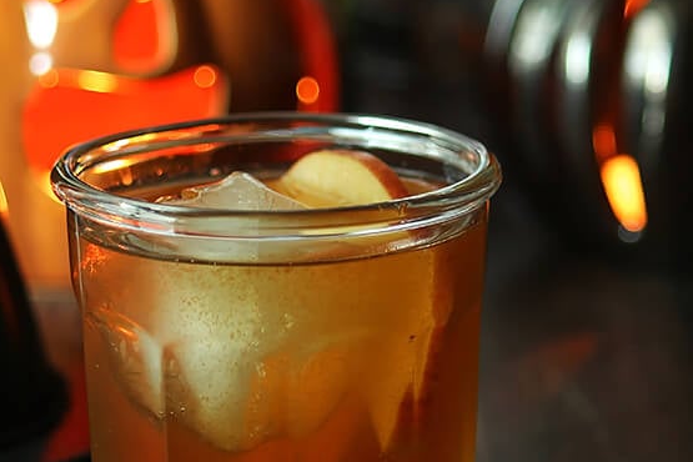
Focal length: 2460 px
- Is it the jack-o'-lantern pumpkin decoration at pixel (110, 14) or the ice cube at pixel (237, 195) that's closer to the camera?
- the ice cube
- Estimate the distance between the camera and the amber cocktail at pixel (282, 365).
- roughly 0.456 m
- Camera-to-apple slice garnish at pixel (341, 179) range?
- roughly 0.487 m
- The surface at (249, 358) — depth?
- roughly 0.457 m
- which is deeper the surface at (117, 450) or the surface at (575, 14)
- the surface at (575, 14)
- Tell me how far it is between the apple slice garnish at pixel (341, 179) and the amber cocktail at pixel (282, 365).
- roughly 0.047 m
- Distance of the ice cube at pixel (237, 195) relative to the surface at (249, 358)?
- roughly 0.033 m
